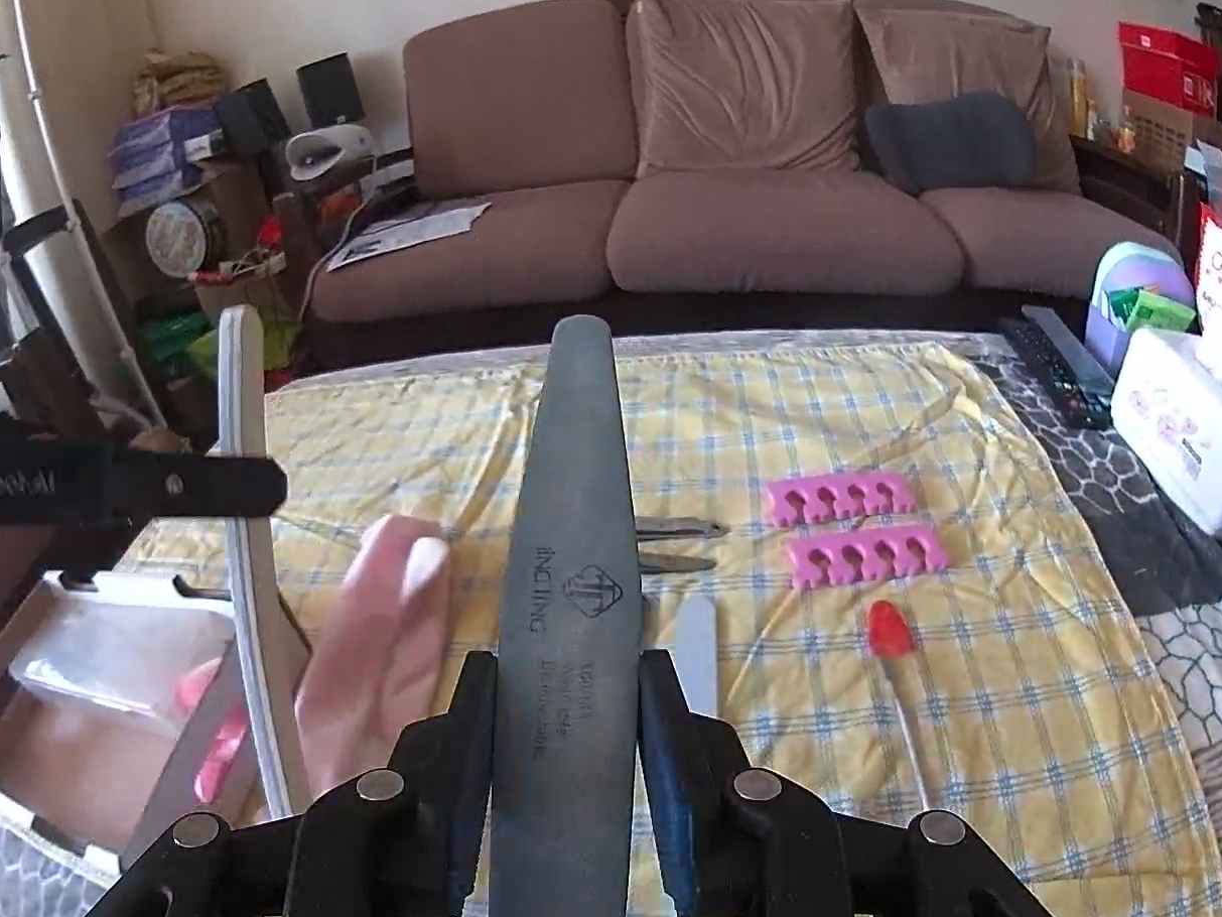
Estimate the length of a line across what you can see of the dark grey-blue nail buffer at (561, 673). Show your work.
True span ≈ 2.6 cm
Edges: (497, 669), (637, 678)
Span in pixels = √((637 − 497)² + (678 − 669)²) = 140 px
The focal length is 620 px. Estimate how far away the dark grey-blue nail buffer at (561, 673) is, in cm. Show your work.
Depth = focal length × true span ÷ span in pixels = 620 × 2.6 ÷ 140 = 11.5 cm
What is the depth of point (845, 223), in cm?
91.5
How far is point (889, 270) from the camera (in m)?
0.896
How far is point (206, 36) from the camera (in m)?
1.352
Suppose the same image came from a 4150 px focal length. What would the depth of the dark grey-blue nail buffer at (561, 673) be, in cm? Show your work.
Depth = focal length × true span ÷ span in pixels = 4150 × 2.6 ÷ 140 = 77.1 cm
